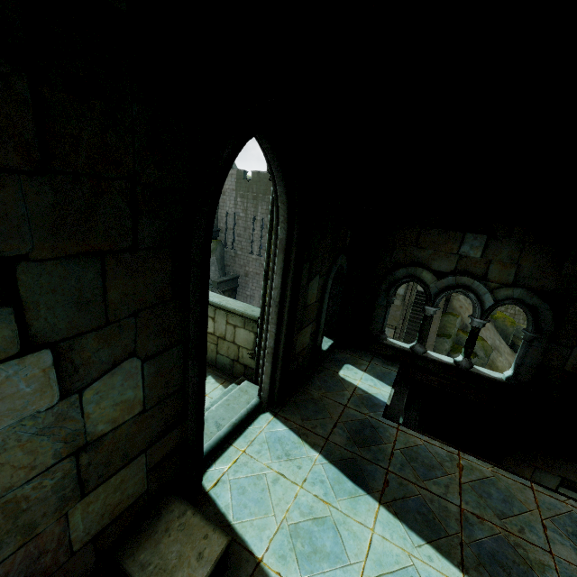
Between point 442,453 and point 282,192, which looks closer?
point 282,192

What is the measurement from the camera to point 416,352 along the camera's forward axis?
6.88 m

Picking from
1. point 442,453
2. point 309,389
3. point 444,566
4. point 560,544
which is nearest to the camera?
point 444,566

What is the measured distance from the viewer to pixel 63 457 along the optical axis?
1947mm

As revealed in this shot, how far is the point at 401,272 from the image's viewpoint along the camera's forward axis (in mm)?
6684

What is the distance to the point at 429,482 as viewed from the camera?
4055 millimetres

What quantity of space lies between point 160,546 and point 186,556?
0.26 metres

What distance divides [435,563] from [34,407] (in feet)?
13.4

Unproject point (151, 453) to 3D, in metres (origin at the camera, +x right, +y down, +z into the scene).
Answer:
(-1.27, 1.53, 2.67)

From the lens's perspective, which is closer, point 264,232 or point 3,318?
point 3,318

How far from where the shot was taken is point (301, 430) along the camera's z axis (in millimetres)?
4680

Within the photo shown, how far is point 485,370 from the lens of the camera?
6.48 metres

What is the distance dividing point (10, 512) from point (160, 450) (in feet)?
3.76

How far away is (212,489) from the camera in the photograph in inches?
142

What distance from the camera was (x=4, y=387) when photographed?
156cm

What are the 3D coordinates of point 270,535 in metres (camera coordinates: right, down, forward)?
(-0.20, 2.73, 3.20)

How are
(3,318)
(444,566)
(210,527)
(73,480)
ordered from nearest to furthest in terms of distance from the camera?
(3,318)
(73,480)
(210,527)
(444,566)

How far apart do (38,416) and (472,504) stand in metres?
4.93

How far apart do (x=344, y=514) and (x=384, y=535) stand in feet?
1.55

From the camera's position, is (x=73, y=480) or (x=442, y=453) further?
(x=442, y=453)

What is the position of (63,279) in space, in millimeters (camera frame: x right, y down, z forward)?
(-1310, -50, 1681)

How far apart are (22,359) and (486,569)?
4.75m

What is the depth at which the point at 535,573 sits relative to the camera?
3.15 meters
